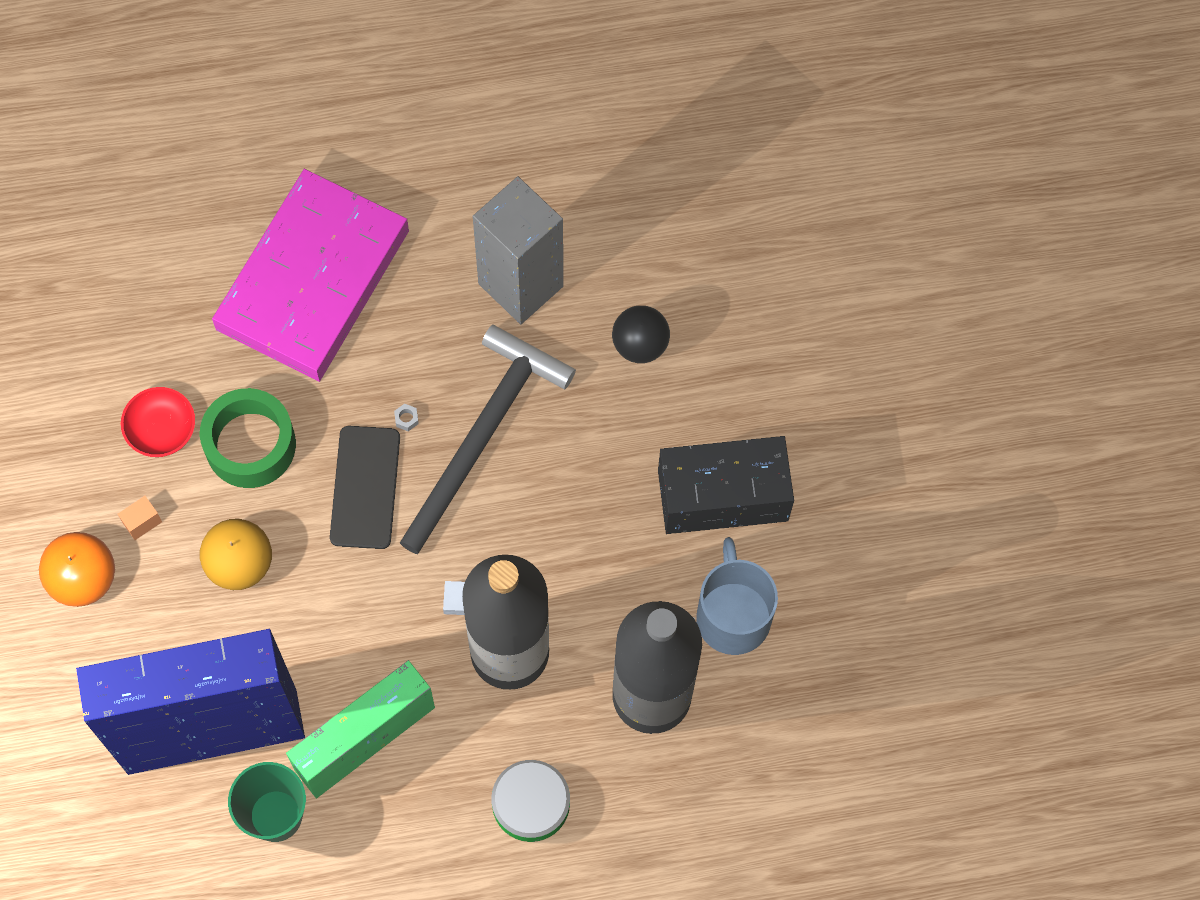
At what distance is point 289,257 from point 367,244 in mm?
91

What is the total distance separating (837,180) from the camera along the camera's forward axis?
3.027 meters

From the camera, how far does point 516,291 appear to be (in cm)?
287.3

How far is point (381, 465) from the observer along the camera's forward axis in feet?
9.503

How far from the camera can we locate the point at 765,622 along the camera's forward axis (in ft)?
9.049

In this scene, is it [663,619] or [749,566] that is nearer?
[663,619]

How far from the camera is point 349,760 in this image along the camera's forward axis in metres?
2.741

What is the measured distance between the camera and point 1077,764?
280.5cm

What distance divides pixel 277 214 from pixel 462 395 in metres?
0.304

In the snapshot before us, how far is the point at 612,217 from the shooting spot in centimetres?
300.7

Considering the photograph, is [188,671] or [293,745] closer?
[188,671]

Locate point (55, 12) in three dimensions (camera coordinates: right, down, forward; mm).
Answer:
(-659, -530, 3085)

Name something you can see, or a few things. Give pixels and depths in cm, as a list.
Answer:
- box (311, 275): 293.8 cm
- phone (365, 487): 288.8 cm

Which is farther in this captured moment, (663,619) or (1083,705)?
(1083,705)

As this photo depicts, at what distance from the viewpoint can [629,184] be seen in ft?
9.913

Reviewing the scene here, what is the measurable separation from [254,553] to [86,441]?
26.4 cm

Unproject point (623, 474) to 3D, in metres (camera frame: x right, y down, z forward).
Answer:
(0.027, 0.028, 2.906)

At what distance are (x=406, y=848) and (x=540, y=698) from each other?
0.723 ft
